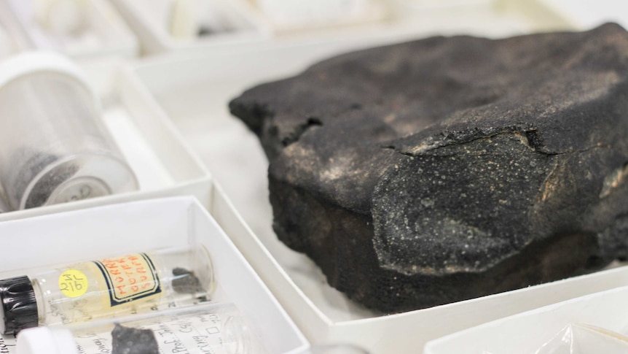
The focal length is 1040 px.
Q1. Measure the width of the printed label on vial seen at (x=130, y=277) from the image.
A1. 2.0 centimetres.

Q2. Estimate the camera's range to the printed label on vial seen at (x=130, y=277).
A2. 35.5 centimetres.

